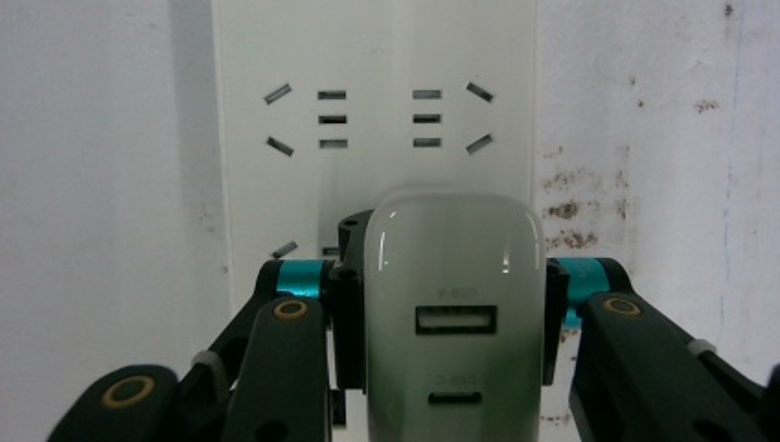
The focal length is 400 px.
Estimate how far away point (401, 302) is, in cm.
7.1
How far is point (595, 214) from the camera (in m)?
0.140
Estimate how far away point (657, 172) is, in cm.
13.9
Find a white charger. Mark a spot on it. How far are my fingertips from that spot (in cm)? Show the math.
Where the fingertips would meet: at (421, 243), depth ≈ 11.2 cm
White charger: at (455, 304), depth ≈ 7.1 cm
Forward = object depth - fingertip depth = 7.1 - 11.2 = -4.1 cm
Right of the fingertips ≈ 0.3 cm
Down from the fingertips ≈ 0.8 cm
Total distance = sqrt(forward^2 + right^2 + down^2) = sqrt((-4.1)^2 + 0.3^2 + 0.8^2) = 4.2 cm
